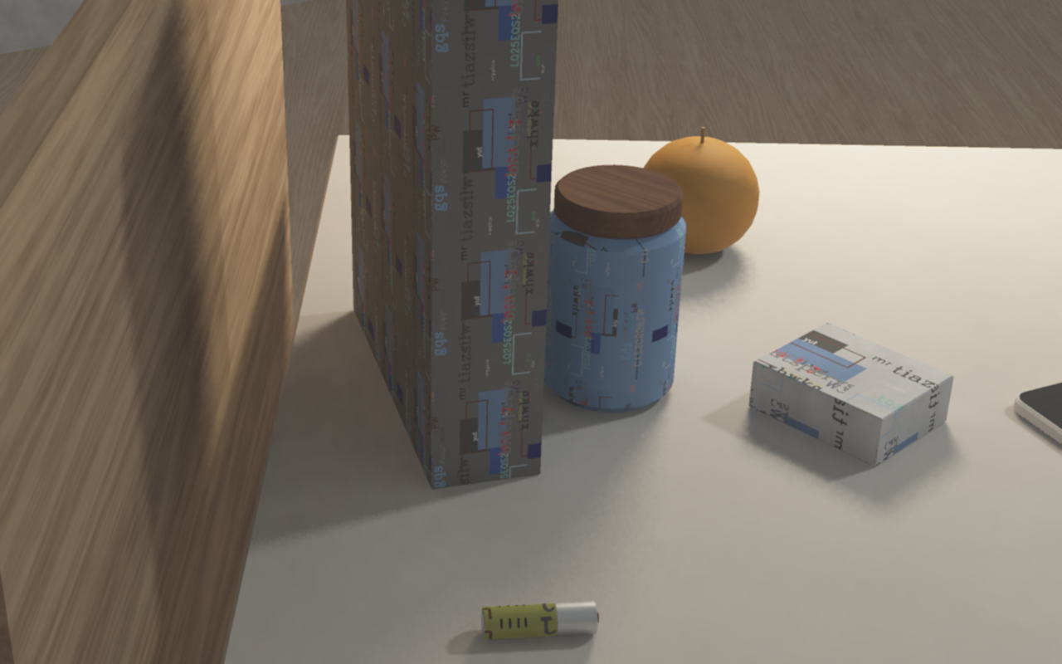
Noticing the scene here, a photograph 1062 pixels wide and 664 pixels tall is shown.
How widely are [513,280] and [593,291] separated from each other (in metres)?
0.086

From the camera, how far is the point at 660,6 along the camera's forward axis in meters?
4.358

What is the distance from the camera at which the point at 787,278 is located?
1.058 meters

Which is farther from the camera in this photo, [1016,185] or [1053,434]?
[1016,185]

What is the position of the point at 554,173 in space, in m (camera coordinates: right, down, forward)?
(0.017, -0.114, 1.198)

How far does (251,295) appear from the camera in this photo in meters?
1.086

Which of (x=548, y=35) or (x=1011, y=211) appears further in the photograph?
(x=1011, y=211)

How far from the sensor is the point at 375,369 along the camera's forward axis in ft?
3.086

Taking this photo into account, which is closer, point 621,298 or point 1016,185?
point 621,298

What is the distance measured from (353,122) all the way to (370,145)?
0.048 metres

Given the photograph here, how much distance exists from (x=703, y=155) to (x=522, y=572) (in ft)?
1.208

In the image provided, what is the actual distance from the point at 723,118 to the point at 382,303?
2.825 metres

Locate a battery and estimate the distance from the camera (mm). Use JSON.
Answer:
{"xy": [539, 620], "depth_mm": 728}

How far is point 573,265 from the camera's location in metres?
0.867

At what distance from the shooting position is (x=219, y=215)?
0.945m

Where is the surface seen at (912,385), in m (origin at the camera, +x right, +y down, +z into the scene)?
(0.201, 0.028, 0.884)

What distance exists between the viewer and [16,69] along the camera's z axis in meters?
3.795

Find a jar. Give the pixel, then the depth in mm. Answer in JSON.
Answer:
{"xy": [613, 287], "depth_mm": 864}

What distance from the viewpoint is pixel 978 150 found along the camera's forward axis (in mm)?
1260
